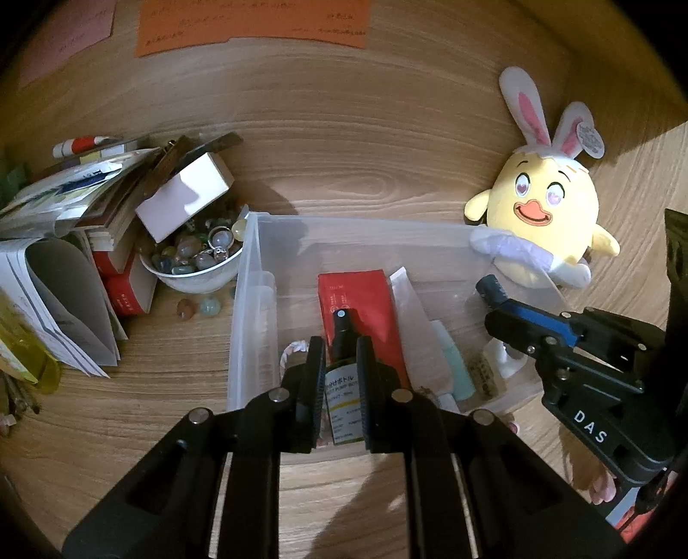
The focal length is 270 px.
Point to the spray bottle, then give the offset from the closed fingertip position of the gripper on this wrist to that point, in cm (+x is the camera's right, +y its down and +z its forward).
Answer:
(342, 379), offset (0.0, 2.1, 0.9)

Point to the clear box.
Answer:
(366, 228)

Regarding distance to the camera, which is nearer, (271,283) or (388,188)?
(271,283)

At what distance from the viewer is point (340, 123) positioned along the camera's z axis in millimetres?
226

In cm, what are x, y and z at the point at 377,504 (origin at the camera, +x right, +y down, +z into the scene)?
(2.2, 14.5, 12.2)

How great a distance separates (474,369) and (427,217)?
0.22 meters

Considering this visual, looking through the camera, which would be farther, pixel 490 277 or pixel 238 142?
pixel 490 277

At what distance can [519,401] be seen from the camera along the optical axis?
7.11 inches

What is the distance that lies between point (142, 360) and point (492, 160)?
45.2 centimetres

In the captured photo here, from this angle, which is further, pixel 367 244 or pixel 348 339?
pixel 367 244

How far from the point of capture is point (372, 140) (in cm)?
24.7

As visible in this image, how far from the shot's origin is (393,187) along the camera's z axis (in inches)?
11.63

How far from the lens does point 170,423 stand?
13.5 cm

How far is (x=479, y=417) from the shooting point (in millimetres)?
64

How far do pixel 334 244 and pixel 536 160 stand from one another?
0.26 metres

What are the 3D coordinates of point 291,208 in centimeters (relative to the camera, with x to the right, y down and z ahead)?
(-5.7, -7.6, 27.7)

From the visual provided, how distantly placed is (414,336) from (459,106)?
25.5cm

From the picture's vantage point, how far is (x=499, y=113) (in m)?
0.24

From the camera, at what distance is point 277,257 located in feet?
0.70
